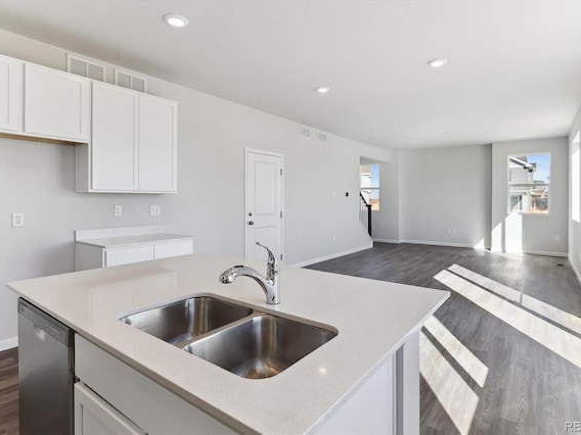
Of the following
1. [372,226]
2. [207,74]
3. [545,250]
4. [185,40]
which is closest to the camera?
[185,40]

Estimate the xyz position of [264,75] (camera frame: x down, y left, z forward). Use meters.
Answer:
(-1.58, 0.28, 3.79)

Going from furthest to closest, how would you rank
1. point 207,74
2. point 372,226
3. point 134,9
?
1. point 372,226
2. point 207,74
3. point 134,9

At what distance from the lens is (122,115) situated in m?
3.31

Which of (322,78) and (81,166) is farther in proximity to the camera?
(322,78)

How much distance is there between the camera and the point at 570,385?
2.22 metres

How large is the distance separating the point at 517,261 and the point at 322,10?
645cm

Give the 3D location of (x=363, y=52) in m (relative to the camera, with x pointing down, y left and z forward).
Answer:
(-1.57, -0.70, 3.20)

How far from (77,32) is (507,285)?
232 inches

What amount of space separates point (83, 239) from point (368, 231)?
25.5ft

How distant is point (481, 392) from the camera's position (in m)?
2.18

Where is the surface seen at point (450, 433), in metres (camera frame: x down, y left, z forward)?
(1.18, -0.88, 1.82)

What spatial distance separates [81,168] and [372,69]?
305cm

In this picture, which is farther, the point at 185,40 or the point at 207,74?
the point at 207,74

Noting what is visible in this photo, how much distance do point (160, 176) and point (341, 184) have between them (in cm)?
438

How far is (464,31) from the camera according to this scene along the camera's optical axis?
2.76 metres

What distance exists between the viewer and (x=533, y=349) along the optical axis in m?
2.76

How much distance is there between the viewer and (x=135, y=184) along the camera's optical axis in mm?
3444

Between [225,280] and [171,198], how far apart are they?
3179mm

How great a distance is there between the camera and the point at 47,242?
10.4 ft

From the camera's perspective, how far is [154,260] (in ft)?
7.25

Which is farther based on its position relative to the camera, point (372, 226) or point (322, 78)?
point (372, 226)

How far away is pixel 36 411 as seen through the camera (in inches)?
57.9
